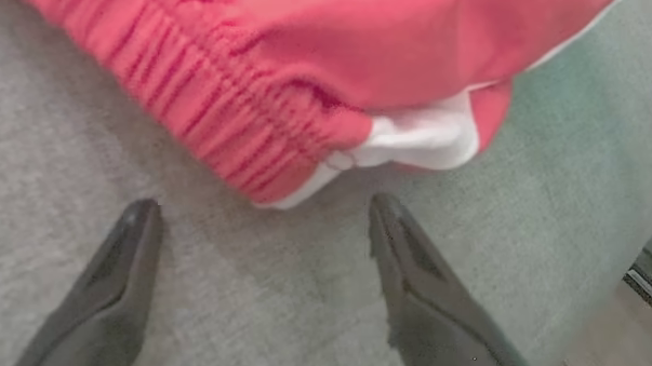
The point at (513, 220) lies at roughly 177mm from the camera.
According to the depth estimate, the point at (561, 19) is 141mm from the camera.
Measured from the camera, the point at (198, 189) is 113mm away.
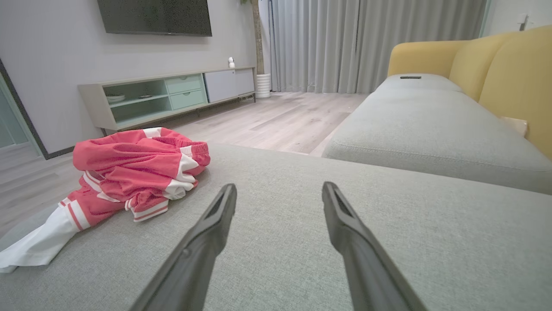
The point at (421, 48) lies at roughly 2233mm from the camera.
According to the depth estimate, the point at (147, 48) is 2098mm from the camera.
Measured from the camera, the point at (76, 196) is 334mm away.
